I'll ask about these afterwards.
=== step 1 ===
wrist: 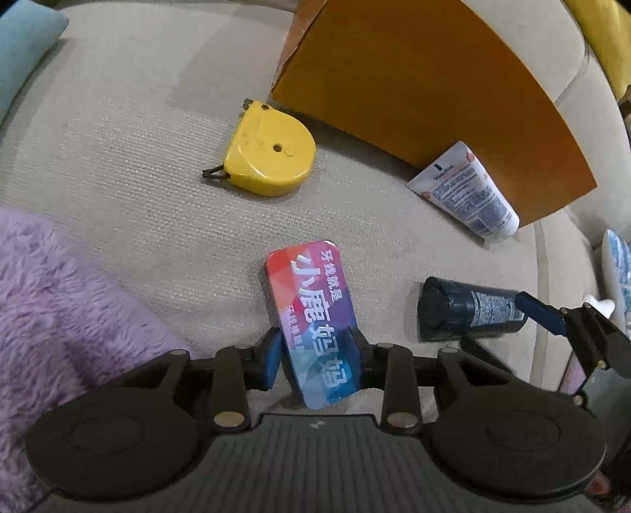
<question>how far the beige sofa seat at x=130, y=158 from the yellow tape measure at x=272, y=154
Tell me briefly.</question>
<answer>Somewhere around 70 mm.</answer>
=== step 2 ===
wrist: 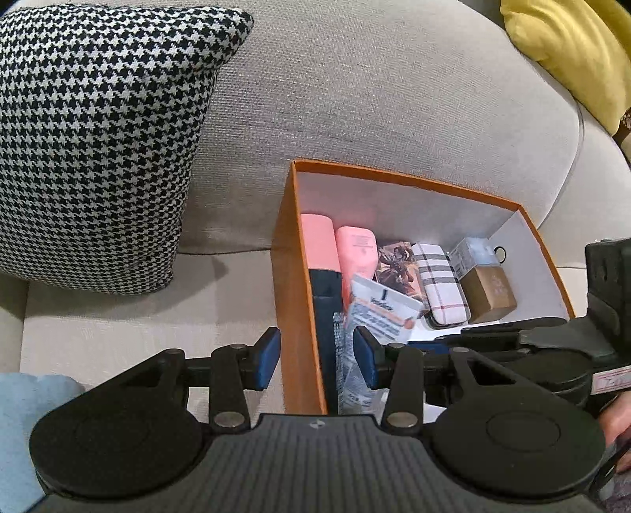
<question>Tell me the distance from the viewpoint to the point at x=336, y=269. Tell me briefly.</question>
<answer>Estimated at 245 mm.</answer>
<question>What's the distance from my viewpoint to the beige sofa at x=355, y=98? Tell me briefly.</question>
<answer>Approximately 201 mm.</answer>
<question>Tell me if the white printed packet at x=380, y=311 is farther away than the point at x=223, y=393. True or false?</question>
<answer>true</answer>
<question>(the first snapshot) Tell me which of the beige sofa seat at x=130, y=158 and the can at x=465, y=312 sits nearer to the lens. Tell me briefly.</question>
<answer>Closer: the beige sofa seat</answer>
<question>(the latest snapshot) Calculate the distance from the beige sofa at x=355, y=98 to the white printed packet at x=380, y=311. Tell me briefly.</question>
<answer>About 159 mm, straight-line.</answer>
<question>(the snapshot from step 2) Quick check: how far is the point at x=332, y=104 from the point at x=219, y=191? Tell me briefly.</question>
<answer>The distance is about 118 mm.</answer>
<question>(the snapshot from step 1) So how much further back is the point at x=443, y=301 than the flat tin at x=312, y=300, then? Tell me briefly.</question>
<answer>by 32 mm</answer>
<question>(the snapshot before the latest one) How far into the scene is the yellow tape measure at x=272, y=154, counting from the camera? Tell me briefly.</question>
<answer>Estimated at 134 mm.</answer>
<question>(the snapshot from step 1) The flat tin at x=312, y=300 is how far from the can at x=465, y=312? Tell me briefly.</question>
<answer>The distance is about 107 mm.</answer>
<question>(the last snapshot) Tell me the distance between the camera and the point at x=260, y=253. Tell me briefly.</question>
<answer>Estimated at 298 mm.</answer>
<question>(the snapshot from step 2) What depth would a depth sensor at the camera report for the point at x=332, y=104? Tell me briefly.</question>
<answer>Somewhere near 201 mm.</answer>
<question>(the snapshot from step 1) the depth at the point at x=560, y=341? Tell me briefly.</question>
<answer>It's roughly 331 mm from the lens.</answer>
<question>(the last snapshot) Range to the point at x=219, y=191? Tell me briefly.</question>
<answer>Roughly 239 mm from the viewpoint.</answer>
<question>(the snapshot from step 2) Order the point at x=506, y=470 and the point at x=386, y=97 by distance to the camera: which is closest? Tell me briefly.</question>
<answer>Pretty sure it's the point at x=506, y=470.</answer>
